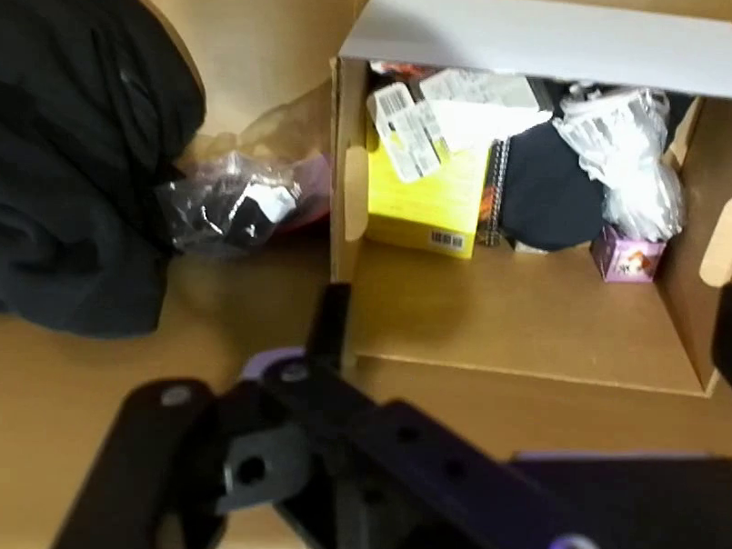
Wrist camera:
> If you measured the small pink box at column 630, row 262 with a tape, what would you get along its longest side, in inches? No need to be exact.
About 3 inches
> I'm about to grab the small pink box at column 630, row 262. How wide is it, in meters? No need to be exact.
About 0.06 meters
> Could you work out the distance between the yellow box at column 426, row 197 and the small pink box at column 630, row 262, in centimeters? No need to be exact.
About 26 centimeters
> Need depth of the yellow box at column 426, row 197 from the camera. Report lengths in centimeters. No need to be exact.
About 79 centimeters
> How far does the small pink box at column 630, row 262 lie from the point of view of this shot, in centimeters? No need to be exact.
About 80 centimeters
